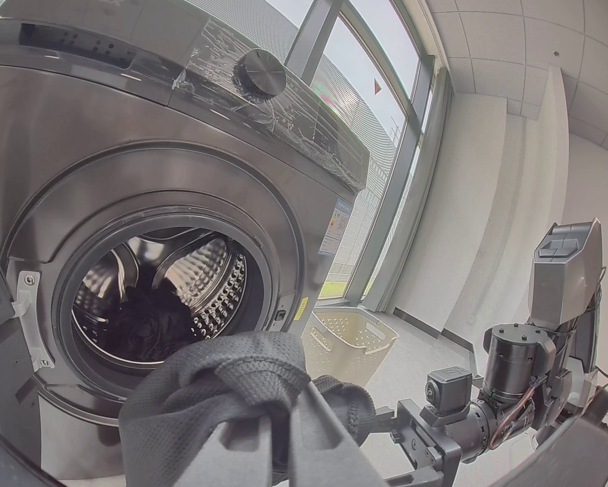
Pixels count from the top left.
Which is at a greater distance from the camera, the spot at [118, 254] or the spot at [434, 367]?
A) the spot at [118, 254] B) the spot at [434, 367]

B

How far away from the viewer does the spot at [384, 298] sit?
A) 2.14 m B) 3.26 m

A

Where along the depth axis is the spot at [394, 302], counting from the camera?
A) 1.05 m B) 0.22 m C) 2.28 m D) 0.48 m

C

From this vantage point, how far off is the spot at [329, 63]?
A) 1.03 m B) 1.76 m C) 0.36 m D) 0.61 m

A

Depth estimate for the spot at [177, 87], please.
A) 0.15 m B) 0.23 m

A

